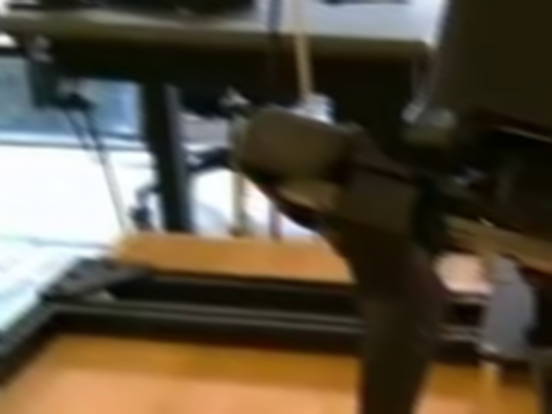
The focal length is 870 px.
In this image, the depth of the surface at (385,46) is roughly 0.850 m.
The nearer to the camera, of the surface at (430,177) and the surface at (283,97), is the surface at (430,177).
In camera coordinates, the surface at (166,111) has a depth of 2.247 m.
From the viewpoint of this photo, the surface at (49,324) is 0.652 m away.
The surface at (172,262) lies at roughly 0.746 m from the camera.
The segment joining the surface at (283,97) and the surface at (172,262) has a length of 0.234 m.
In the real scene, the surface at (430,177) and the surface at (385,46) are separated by 0.626 m, point to point.
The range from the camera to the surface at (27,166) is 3.658 m.
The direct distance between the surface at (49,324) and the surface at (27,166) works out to 3.105 m.
